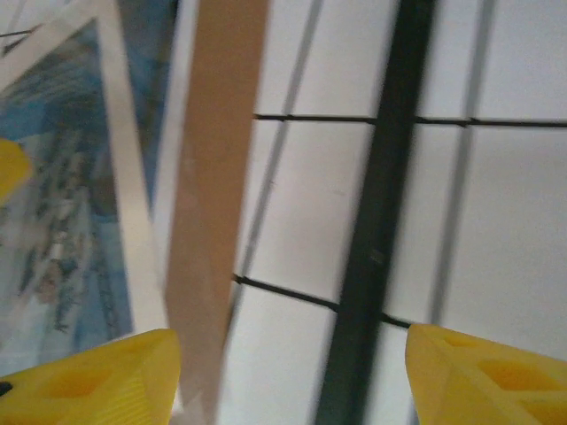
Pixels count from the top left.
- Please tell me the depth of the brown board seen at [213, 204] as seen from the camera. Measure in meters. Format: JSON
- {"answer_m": 0.214}
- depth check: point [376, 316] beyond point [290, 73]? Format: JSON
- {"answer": false}
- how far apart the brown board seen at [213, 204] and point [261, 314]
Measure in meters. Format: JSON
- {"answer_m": 0.073}
